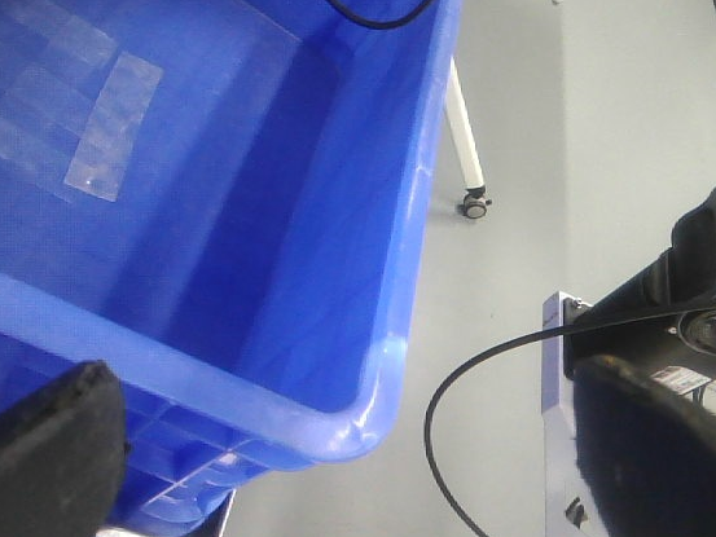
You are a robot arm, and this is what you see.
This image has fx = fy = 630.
### Would point (341, 293) be more than 10 cm from the camera in this shot? Write 1 for yes and 0 for no.
1

### Is point (497, 243) out past 300 cm from the camera? Write 1 for yes and 0 for no.
0

### camera to point (496, 316) distance pls
Report lengths in cm. A rough figure will do.
138 cm.

### Is point (354, 372) further back in the scene than point (124, 308)? Write 1 for yes and 0 for no.
0

